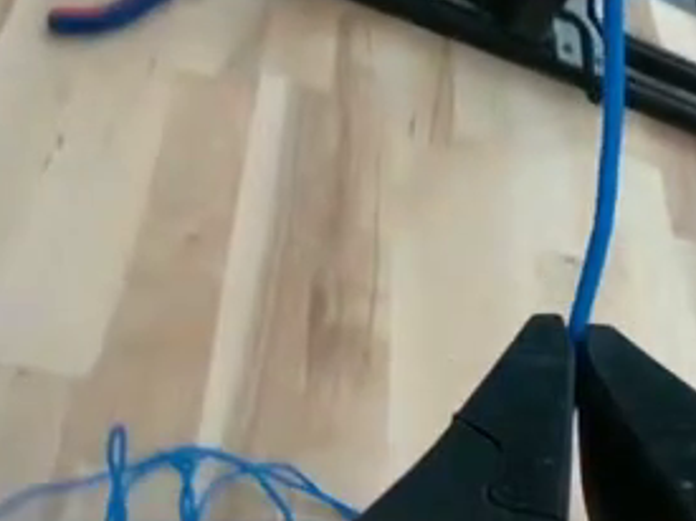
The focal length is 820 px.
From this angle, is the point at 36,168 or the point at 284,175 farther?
the point at 284,175

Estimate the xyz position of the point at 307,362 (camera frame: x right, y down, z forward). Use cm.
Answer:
(-1.7, 4.9, 40.7)

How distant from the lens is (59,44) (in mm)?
455

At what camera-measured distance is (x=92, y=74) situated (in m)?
0.453

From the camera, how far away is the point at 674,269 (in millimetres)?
545

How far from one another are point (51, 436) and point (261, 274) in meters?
0.121

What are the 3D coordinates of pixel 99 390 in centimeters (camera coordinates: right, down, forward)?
(-10.0, 5.3, 36.7)

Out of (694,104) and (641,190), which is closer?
(641,190)

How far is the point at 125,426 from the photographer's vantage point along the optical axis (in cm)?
36.3

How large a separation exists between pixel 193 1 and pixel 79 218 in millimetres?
174

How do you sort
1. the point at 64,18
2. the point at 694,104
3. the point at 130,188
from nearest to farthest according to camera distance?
the point at 130,188
the point at 64,18
the point at 694,104

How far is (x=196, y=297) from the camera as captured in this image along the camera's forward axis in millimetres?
406

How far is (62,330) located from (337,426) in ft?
0.416

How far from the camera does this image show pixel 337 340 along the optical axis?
1.379ft

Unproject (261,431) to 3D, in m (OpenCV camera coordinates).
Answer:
(-0.036, 0.076, 0.382)

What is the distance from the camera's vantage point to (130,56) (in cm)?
46.9

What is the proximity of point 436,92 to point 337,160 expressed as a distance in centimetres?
10.7

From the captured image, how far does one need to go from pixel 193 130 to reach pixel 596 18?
324 millimetres

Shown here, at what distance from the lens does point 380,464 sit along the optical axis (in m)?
0.393

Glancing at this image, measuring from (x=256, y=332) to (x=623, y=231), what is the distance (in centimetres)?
27.7

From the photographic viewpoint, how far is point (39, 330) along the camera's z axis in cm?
37.2

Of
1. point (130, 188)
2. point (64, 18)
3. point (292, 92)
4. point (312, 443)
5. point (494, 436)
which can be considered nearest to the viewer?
point (494, 436)

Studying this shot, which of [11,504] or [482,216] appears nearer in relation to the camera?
[11,504]
